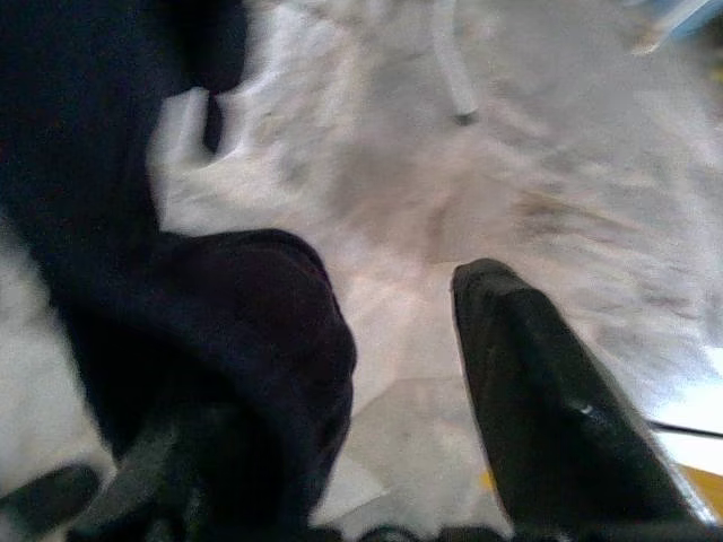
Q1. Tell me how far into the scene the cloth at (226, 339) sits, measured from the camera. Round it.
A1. 3 inches

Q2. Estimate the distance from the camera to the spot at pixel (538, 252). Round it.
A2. 40 inches

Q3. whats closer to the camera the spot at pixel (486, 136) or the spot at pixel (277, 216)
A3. the spot at pixel (277, 216)

